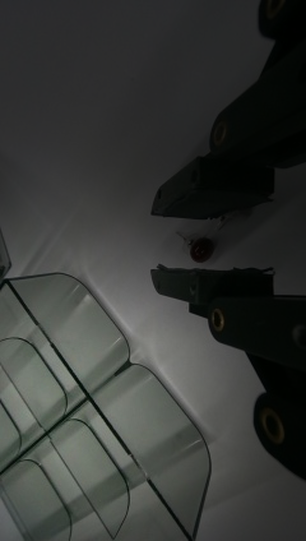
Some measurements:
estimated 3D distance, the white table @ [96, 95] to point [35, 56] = 5.0 centimeters
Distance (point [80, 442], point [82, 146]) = 17.3 centimeters
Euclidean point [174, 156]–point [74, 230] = 6.8 centimeters
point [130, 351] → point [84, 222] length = 7.5 centimeters
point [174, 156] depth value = 12.8 centimeters
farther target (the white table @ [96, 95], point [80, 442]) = point [80, 442]
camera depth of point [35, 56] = 15.5 centimeters
